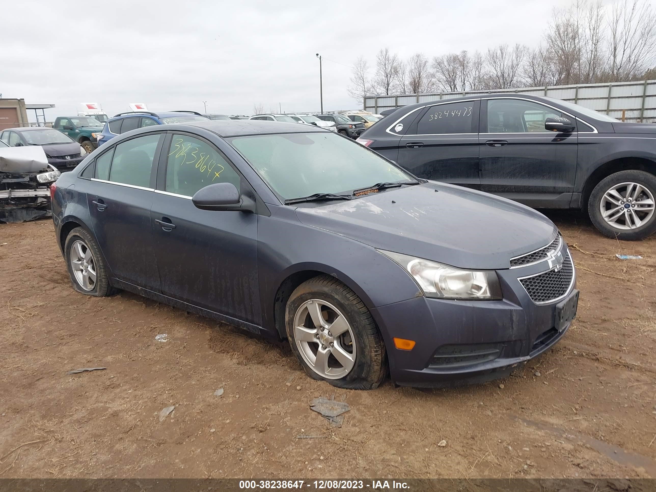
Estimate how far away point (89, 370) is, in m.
3.486
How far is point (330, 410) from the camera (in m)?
2.850
